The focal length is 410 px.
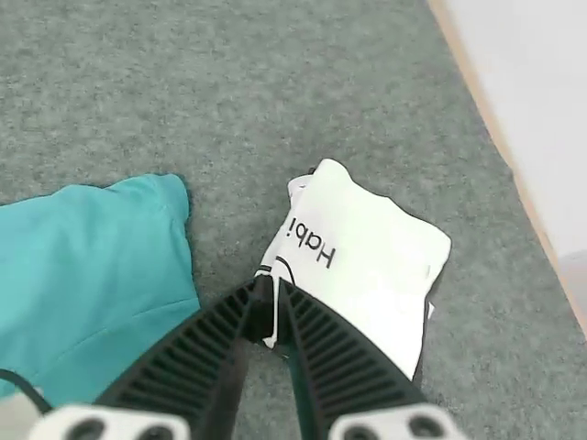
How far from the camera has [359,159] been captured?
435 millimetres

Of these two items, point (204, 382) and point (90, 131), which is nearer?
point (204, 382)

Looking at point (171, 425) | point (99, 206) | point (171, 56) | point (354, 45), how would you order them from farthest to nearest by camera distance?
point (354, 45) → point (171, 56) → point (99, 206) → point (171, 425)

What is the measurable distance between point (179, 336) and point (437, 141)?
0.430m

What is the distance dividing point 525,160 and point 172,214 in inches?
15.67

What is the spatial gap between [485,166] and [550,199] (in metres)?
0.080

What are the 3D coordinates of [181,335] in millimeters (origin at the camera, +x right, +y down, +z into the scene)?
(-29, 28, 100)

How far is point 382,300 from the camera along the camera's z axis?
0.339m

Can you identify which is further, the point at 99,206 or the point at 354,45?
the point at 354,45

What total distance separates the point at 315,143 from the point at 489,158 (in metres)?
0.209

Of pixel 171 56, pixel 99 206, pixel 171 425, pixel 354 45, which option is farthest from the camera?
pixel 354 45

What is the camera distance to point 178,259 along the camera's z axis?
0.346 meters

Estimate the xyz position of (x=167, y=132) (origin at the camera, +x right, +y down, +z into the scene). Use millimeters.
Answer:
(-127, -84, 393)

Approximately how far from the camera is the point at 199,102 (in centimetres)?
41.3

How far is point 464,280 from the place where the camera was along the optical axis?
0.416 metres

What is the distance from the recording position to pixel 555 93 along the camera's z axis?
438 millimetres

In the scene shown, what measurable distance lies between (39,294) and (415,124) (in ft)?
1.309

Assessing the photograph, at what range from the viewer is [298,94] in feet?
1.465

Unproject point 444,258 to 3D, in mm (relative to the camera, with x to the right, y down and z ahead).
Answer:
(126, 34, 367)

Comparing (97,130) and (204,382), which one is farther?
(97,130)

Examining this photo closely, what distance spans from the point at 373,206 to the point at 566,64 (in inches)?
10.11

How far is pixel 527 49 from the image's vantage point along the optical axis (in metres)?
0.455

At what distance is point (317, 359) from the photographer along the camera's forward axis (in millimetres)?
95
